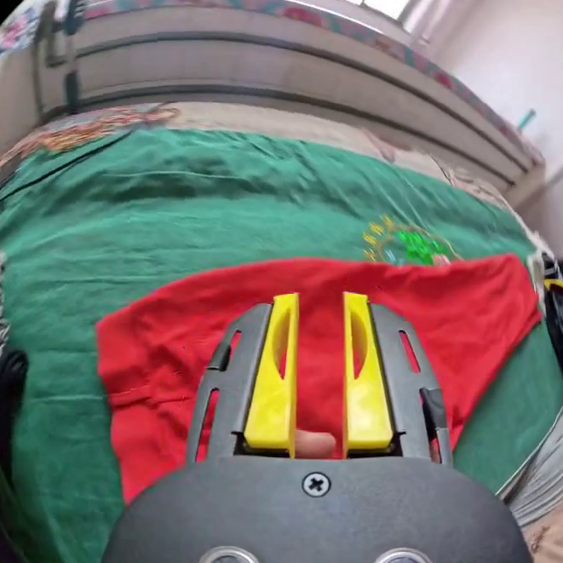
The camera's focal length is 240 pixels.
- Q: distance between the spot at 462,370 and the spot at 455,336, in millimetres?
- 72 mm
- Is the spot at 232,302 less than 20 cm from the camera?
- no
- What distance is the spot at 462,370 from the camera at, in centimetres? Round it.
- 36 cm
